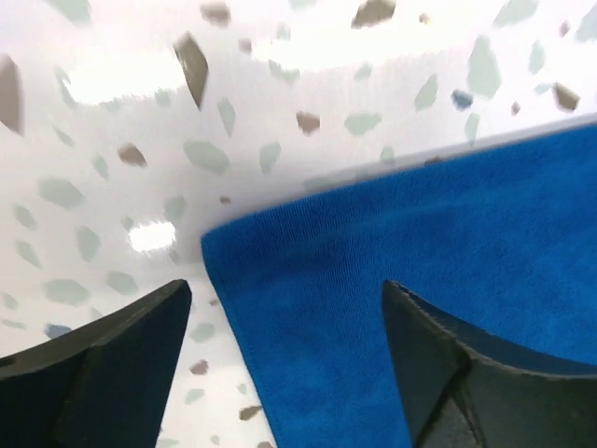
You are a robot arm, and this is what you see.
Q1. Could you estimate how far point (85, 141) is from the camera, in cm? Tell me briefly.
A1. Its depth is about 15 cm.

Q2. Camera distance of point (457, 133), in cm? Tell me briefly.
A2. Approximately 17 cm.

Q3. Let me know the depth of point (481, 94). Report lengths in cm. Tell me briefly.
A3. 17 cm, roughly.

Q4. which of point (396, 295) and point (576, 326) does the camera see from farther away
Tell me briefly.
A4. That would be point (576, 326).

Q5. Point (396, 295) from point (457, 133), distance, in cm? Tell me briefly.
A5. Estimated: 9 cm.

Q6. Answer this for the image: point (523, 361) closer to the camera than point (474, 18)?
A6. Yep.

